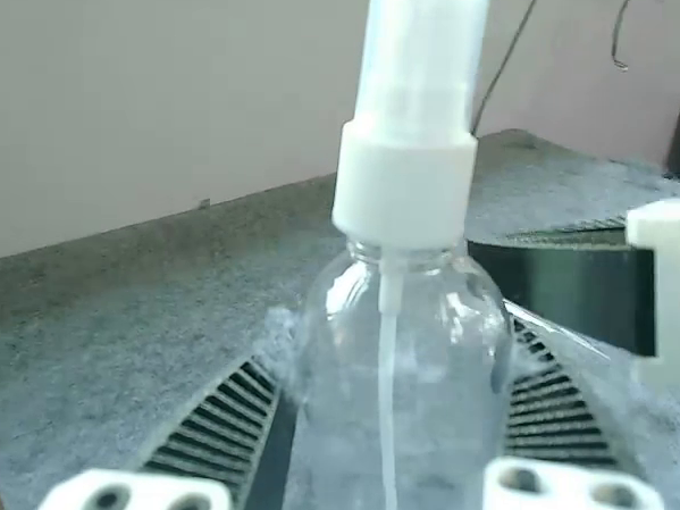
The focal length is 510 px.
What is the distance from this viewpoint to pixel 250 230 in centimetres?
47.0

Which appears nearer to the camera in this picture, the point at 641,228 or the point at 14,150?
the point at 641,228

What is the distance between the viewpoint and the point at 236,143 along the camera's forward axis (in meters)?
0.501

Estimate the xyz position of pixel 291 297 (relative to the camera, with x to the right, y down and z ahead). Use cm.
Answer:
(-3.6, 3.1, 38.1)

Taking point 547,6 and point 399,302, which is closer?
point 399,302

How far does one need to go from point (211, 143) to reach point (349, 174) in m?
0.422

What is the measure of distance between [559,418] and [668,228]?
0.054 meters

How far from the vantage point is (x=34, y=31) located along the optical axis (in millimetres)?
369

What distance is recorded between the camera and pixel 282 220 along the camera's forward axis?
1.596ft

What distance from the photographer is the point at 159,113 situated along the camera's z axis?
0.446m

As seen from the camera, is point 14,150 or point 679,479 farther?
point 14,150

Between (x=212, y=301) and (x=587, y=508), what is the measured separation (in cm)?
32.9

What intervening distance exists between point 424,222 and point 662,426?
0.268 meters

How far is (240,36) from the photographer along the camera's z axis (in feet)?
1.510

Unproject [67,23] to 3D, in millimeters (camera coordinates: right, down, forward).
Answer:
(-202, -172, 379)

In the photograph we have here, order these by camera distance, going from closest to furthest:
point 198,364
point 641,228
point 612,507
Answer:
point 612,507, point 641,228, point 198,364

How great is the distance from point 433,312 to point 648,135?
44.11 inches

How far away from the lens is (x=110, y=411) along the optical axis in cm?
28.4

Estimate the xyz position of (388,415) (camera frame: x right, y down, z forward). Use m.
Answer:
(0.010, 0.032, 0.101)

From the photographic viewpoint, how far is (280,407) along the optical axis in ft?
0.349

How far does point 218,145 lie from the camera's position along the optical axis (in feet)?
1.610

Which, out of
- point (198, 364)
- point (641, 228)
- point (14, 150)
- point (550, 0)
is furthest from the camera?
point (550, 0)

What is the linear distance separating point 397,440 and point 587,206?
50.2cm
